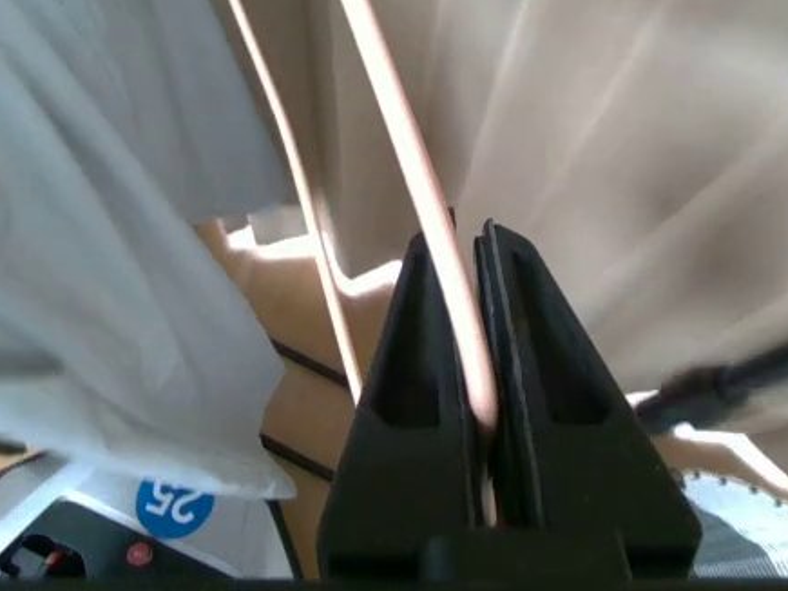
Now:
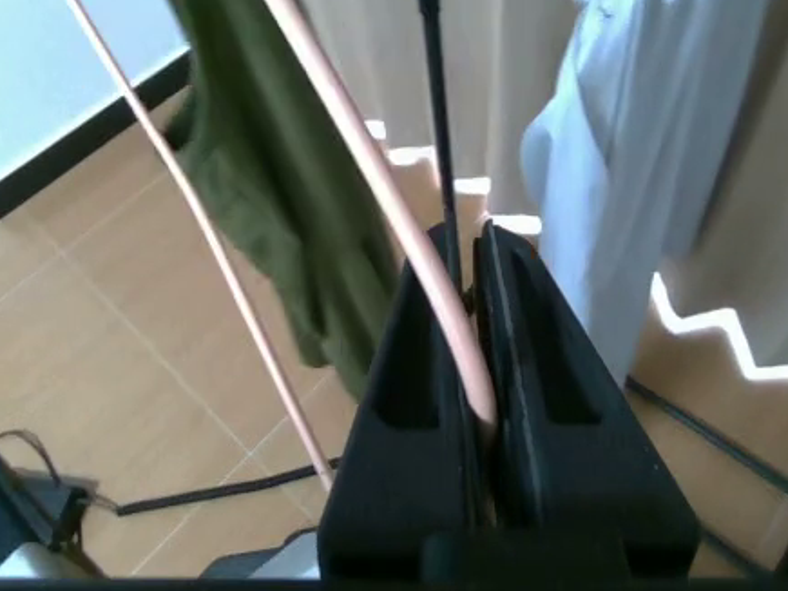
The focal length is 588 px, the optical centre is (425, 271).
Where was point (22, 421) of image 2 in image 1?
out of view
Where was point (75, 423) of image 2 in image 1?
out of view
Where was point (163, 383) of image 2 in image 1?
out of view
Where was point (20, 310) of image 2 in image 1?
out of view
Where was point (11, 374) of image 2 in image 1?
out of view
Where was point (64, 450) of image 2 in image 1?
out of view
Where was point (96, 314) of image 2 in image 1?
out of view
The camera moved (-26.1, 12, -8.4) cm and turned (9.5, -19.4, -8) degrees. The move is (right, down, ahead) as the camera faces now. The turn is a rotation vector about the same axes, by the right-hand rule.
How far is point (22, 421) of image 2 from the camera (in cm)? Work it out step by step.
Match in image 1: out of view, so can't triangulate
Depth ≈ 128.9 cm
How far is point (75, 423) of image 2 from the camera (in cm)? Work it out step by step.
Match in image 1: out of view, so can't triangulate
Depth ≈ 127.0 cm
